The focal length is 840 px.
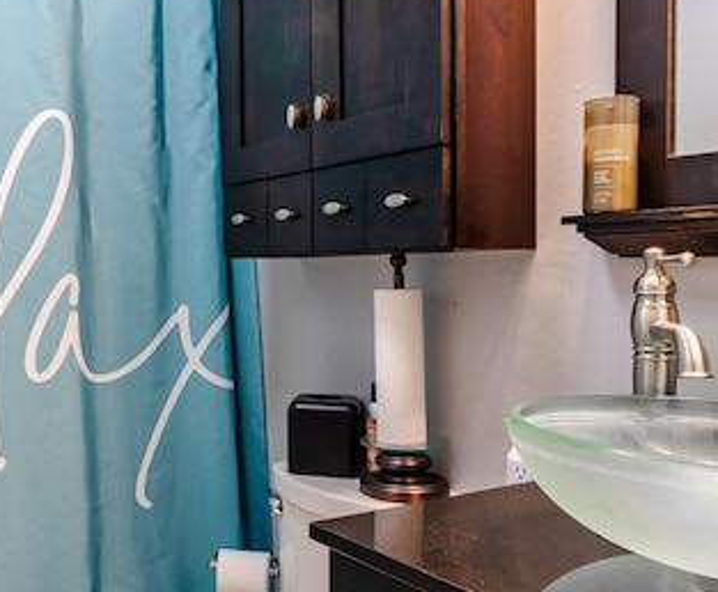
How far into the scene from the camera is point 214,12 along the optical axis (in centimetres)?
182

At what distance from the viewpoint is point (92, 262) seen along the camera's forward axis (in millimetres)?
1727

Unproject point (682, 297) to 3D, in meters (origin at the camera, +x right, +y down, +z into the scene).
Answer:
(0.41, 0.00, 1.08)

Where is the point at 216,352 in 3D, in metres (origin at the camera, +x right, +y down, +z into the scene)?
(-0.32, 0.12, 1.86)

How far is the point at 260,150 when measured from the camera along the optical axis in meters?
1.55

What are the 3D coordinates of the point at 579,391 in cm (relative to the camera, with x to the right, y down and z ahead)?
(31, 14, 122)

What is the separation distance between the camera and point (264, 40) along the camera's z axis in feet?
4.99

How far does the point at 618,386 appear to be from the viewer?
3.80ft

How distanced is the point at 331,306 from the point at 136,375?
0.45 meters

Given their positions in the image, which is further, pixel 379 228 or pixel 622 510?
pixel 379 228

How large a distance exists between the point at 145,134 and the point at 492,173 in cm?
90

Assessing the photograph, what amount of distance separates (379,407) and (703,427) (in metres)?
0.61

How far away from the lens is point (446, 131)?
3.75 ft

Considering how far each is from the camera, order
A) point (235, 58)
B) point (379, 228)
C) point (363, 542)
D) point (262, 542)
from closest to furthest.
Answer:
point (363, 542) < point (379, 228) < point (235, 58) < point (262, 542)

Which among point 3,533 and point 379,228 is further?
point 3,533

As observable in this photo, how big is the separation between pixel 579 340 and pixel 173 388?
96 cm

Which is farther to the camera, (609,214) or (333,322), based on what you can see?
(333,322)

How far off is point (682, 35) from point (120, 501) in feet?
4.52

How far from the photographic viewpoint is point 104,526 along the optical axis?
1.75 m

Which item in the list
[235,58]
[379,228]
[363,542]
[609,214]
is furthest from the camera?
[235,58]

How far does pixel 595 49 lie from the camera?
1178 millimetres

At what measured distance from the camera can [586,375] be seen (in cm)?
120

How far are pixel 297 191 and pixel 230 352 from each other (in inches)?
21.9
